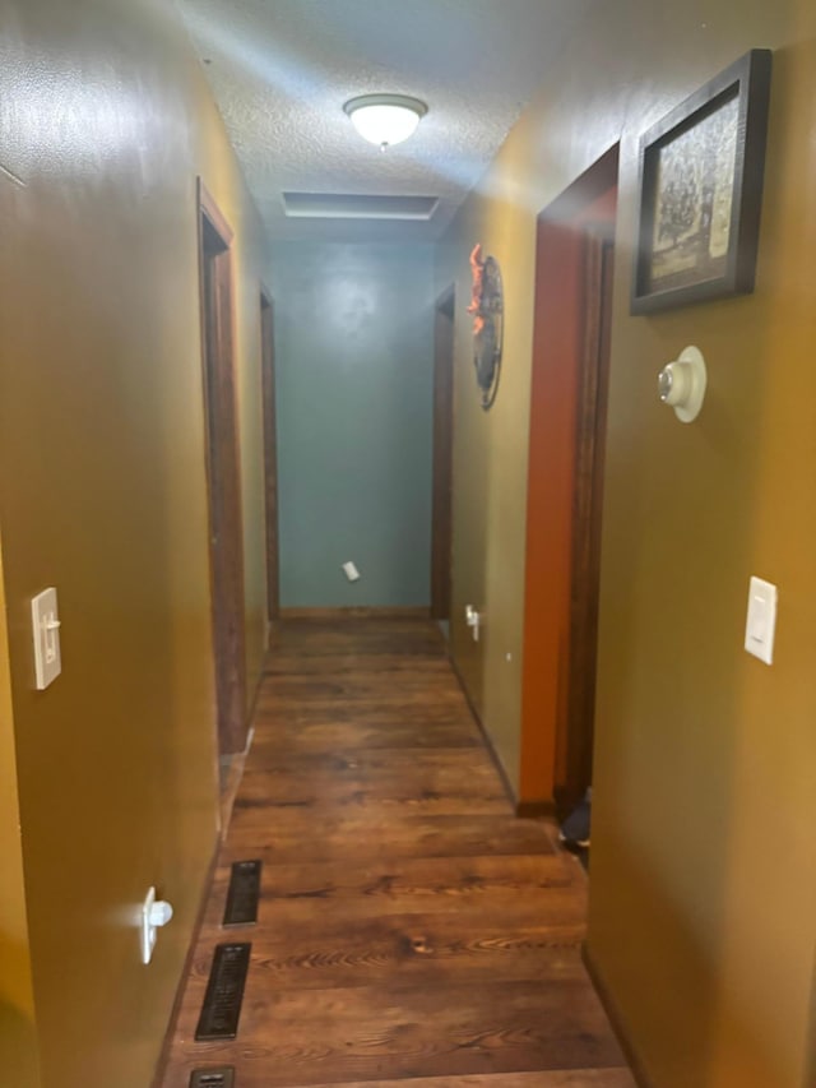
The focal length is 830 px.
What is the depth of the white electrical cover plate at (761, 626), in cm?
124.4
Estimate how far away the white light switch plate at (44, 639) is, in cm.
107.2
